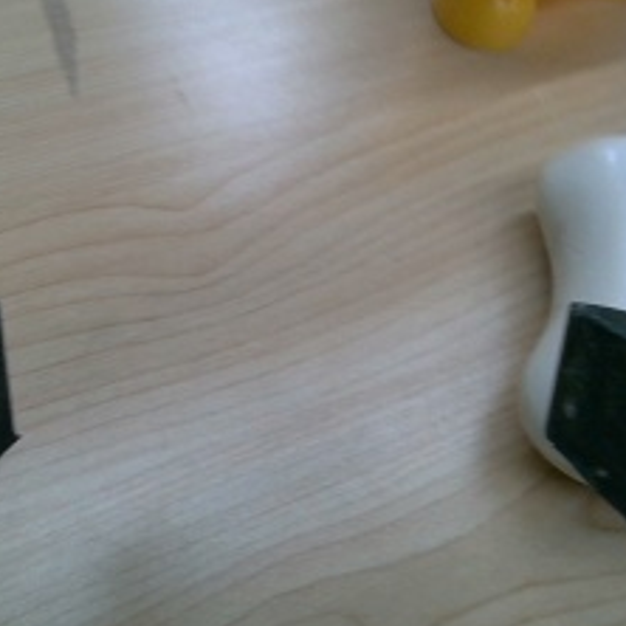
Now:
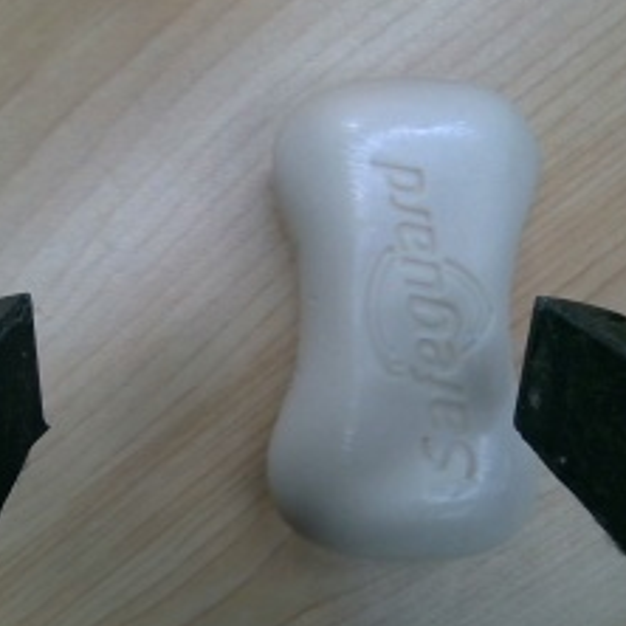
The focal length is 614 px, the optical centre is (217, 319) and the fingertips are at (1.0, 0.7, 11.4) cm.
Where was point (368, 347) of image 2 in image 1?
out of view
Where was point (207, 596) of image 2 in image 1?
[420, 540]
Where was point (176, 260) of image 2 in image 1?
[432, 256]
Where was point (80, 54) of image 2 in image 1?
[377, 125]
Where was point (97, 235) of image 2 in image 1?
[367, 228]
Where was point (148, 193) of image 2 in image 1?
[415, 210]
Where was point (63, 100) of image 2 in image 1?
[360, 145]
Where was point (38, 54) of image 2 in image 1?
[345, 119]
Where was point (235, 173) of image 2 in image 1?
[489, 212]
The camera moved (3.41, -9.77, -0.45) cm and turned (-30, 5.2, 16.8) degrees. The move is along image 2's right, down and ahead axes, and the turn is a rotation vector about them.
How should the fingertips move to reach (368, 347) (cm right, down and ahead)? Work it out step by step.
Same point in image 1: out of view, so can't triangulate
Depth ≈ 11.0 cm
Right of the camera = (x - centre x) · depth / focal length = (368 - 217) · 11.0 / 614 = 2.7 cm
Down from the camera = (y - centre y) · depth / focal length = (347 - 319) · 11.0 / 614 = 0.5 cm
From the fingertips = (right, down, depth) - fingertips = (2.7, 0.5, 11.0) - (1.0, 0.7, 11.4) = (1.7, -0.2, -0.4) cm
Between the fingers? yes
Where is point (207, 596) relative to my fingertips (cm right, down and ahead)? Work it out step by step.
Same point in image 1: (420, 540)
Lens distortion: small
With the camera's turn undone = (420, 540) rotated by (30, -5.2, -16.8) degrees = (361, 155)
Parallax in y = 155 - 596 = -441 px
Pixels from centre = 155 - 319 = -164 px
Depth = (focal length · move down - pixels from centre · move ahead) / parallax = (614 · (-9.77) - (-164) · (-0.45)) / (-441) = (-5998.78 - 73.8) / (-441) = -6072.58 / (-441) = 13.8 cm
Right of the camera = (x - centre x) · depth / focal length = (207 - 217) · 13.8 / 614 = -0.2 cm
Down from the camera = (y - centre y) · depth / focal length = (596 - 319) · 13.8 / 614 = 6.2 cm
From the fingertips = (right, down, depth) - fingertips = (-0.2, 6.2, 13.8) - (1.0, 0.7, 11.4) = (-1.2, 5.5, 2.4) cm
Between the fingers? no
